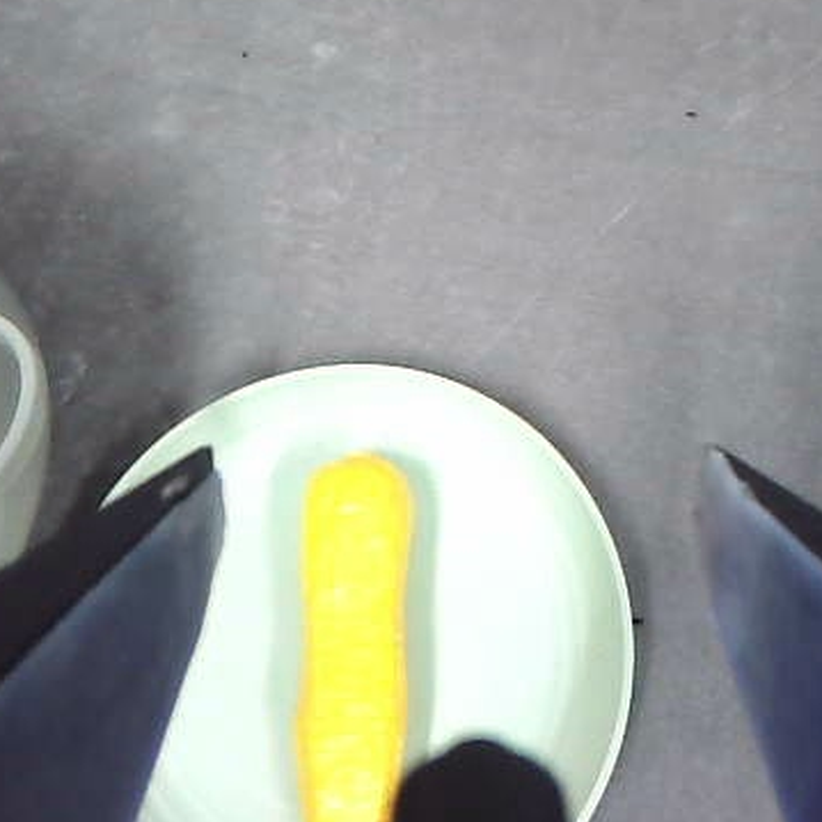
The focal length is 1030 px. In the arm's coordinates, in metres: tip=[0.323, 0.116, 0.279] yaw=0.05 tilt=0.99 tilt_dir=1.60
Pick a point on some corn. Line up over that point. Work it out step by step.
Corn: pixel (358, 633)
Going straight down, the gripper lands at: (433, 800)
Error right in the picture ≈ -0.027 m
Error up in the picture ≈ 0.042 m
Picture right, in the arm's axes = (cos(yaw), sin(yaw)) = (cos(0.05), sin(0.05)) = (0.999, 0.050)
Picture up, in the arm's axes = (-sin(yaw), cos(yaw)) = (-0.050, 0.999)
Move = error right × picture right + error up × picture up = -0.027 × (0.999, 0.050) + 0.042 × (-0.050, 0.999) = (-0.029, 0.041) m
New position = tip + move = (0.323, 0.116) + (-0.029, 0.041) = (0.294, 0.157) m
Length of the move = √((-0.029)² + 0.041²) = 0.050 m
Lined up before the move (within 0.02 m)? 0.050 ≥ 0.02, so no
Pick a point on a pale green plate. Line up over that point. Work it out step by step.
Pale green plate: pixel (548, 573)
Going straight down, the gripper lands at: (433, 800)
Error right in the picture ≈ 0.040 m
Error up in the picture ≈ 0.073 m
Picture right, in the arm's axes = (cos(yaw), sin(yaw)) = (cos(0.05), sin(0.05)) = (0.999, 0.050)
Picture up, in the arm's axes = (-sin(yaw), cos(yaw)) = (-0.050, 0.999)
Move = error right × picture right + error up × picture up = 0.040 × (0.999, 0.050) + 0.073 × (-0.050, 0.999) = (0.036, 0.075) m
New position = tip + move = (0.323, 0.116) + (0.036, 0.075) = (0.359, 0.191) m
Length of the move = √(0.036² + 0.075²) = 0.083 m
Lined up before the move (within 0.02 m)? 0.083 ≥ 0.02, so no
